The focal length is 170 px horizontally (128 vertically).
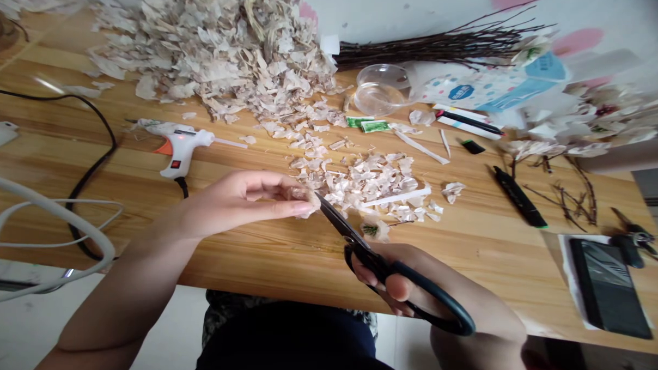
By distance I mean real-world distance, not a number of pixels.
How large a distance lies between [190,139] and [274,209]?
214 millimetres

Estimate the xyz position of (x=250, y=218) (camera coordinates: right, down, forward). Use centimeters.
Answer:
(-5.8, 3.3, 11.8)

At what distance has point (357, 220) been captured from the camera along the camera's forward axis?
276 mm

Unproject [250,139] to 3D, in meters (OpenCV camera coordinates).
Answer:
(-0.130, -0.100, 0.260)

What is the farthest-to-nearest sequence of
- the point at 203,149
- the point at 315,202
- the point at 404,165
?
the point at 404,165, the point at 203,149, the point at 315,202

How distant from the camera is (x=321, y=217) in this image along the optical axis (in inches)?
10.33

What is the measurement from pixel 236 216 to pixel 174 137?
0.21m

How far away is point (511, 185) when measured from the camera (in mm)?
370

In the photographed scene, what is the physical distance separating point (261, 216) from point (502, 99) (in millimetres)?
495

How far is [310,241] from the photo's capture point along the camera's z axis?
247 mm

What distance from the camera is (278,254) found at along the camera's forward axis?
0.749ft

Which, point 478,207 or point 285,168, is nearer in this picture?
point 285,168

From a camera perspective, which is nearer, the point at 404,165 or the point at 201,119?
the point at 201,119

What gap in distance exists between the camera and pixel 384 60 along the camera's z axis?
12.85 inches

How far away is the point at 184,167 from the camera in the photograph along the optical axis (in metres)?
0.21

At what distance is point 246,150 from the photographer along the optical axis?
0.830ft

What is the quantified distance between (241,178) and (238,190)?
13mm

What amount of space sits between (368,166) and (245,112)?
0.24 meters

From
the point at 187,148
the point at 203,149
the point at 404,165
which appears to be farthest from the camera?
the point at 404,165

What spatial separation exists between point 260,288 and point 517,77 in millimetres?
559

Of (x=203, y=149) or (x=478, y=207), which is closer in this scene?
(x=203, y=149)

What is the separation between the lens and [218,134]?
247mm

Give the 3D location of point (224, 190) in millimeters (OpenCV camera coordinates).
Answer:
(-83, 6, 124)
